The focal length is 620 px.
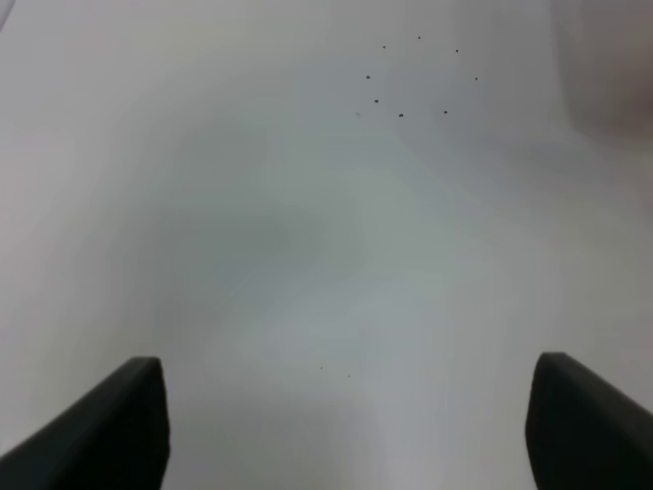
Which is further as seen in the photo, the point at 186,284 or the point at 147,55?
the point at 147,55

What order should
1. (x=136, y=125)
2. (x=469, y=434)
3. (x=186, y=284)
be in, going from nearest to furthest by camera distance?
(x=469, y=434) < (x=186, y=284) < (x=136, y=125)

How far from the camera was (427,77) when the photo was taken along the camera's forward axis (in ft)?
1.604

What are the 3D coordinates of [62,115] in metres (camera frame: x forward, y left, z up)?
(0.478, 0.206, 0.102)

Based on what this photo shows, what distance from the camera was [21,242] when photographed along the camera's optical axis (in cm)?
42.0

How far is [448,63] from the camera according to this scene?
496mm

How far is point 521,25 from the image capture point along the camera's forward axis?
517 millimetres

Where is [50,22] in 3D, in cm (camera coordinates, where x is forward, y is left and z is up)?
(53.4, 24.0, 19.3)

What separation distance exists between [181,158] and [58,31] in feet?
0.605

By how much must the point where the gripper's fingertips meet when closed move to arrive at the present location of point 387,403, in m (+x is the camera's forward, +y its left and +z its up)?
(0.234, -0.028, -0.059)

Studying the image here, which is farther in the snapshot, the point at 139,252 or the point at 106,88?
the point at 106,88

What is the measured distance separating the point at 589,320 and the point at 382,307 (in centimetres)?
12.6

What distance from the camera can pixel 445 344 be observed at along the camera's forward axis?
0.375m

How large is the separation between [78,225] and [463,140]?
0.916 ft

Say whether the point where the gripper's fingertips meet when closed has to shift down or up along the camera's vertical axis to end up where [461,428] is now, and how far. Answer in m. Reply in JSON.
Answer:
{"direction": "down", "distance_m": 0.070}

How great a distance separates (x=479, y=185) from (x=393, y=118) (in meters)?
0.085

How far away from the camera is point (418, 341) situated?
376 millimetres

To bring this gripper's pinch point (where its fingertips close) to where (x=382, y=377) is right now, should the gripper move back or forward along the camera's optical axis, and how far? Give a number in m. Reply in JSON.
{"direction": "forward", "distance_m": 0.242}

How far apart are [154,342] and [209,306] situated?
1.54 inches

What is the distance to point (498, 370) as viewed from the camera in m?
0.366

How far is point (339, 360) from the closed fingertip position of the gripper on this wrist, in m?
0.250

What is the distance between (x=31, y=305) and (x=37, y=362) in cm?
4.0

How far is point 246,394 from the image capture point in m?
0.363

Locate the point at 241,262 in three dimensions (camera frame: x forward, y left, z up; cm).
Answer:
(40.8, 6.0, -0.9)

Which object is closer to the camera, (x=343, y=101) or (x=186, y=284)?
(x=186, y=284)

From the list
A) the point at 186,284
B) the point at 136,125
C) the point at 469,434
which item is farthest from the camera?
the point at 136,125

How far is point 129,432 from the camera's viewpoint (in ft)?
0.297
